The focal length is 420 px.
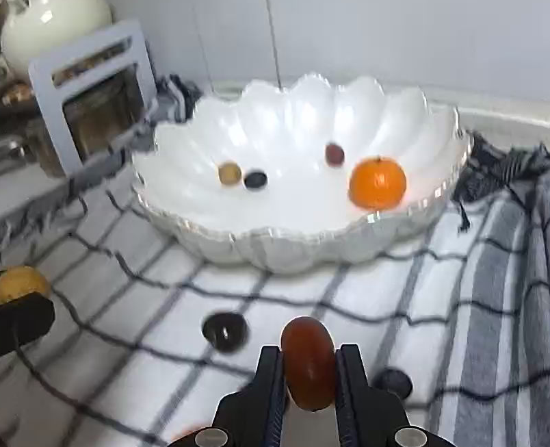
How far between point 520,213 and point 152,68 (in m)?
0.511

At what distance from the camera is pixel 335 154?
1.310 feet

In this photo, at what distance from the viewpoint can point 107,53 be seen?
481 mm

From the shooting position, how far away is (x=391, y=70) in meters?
0.427

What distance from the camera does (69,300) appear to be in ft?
1.033

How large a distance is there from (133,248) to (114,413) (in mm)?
165

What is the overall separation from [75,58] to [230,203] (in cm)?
26.2

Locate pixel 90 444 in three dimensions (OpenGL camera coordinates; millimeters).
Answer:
(-112, -129, -209)

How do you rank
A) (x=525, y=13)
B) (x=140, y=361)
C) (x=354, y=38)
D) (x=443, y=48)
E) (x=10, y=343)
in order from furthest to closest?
1. (x=354, y=38)
2. (x=443, y=48)
3. (x=525, y=13)
4. (x=140, y=361)
5. (x=10, y=343)

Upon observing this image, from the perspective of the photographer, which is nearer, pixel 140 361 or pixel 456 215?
pixel 140 361

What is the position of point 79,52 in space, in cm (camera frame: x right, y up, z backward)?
(-23.0, 20.0, -42.6)

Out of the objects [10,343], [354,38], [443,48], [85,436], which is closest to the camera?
[10,343]

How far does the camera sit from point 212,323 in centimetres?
25.0

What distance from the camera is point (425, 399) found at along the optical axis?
0.664 feet

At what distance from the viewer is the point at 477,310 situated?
0.228 m

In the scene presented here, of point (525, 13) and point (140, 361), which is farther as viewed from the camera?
point (525, 13)

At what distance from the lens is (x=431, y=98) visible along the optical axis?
0.424 meters

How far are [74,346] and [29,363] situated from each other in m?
0.042

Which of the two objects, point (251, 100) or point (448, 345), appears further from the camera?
point (251, 100)

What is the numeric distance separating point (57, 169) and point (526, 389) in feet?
1.844

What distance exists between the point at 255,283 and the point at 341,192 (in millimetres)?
121

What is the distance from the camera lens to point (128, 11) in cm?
52.6

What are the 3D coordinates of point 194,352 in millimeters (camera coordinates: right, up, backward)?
(-52, -82, -258)
